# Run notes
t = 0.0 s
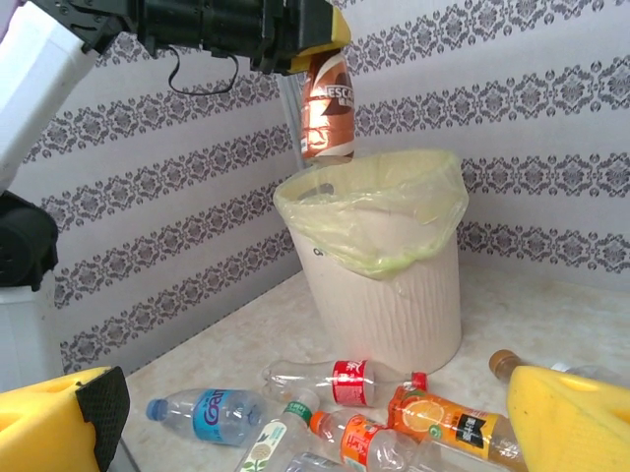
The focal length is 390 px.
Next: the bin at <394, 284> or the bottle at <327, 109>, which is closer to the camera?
The bottle
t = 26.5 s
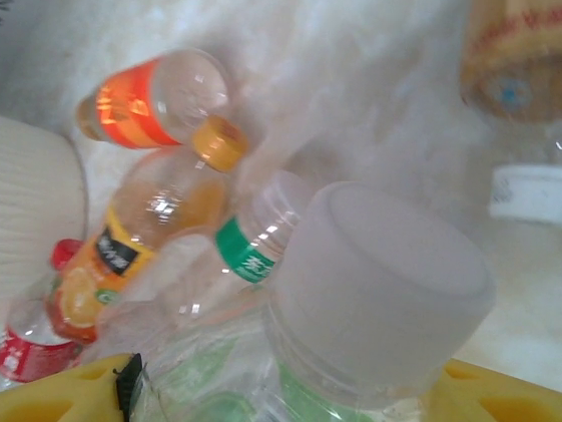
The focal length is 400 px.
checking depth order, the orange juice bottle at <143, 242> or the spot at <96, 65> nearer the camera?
The orange juice bottle at <143, 242>
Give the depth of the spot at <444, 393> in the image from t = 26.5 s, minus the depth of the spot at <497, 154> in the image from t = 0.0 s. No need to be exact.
-25 inches
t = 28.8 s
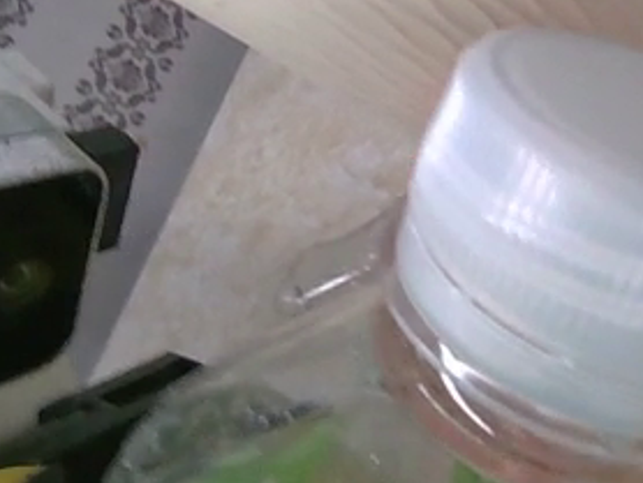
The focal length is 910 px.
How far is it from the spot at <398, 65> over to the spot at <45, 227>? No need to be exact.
11 inches
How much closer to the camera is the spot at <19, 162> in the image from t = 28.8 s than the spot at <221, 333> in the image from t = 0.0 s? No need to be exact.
28 inches
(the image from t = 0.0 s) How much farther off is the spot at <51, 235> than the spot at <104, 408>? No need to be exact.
13 inches
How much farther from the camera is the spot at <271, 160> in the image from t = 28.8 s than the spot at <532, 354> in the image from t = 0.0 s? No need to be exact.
6 inches
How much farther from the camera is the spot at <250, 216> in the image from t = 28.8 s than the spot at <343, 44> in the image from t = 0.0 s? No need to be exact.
12 inches
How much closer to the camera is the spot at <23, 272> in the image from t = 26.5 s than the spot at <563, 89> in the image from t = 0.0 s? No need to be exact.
10 inches
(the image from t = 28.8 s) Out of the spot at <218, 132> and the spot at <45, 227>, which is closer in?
The spot at <45, 227>
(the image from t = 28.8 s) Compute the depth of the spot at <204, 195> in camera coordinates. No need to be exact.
31 inches
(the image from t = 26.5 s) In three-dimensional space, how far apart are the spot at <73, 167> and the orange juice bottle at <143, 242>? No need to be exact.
8 inches
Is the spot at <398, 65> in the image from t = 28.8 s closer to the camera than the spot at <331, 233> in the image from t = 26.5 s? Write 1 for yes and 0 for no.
0
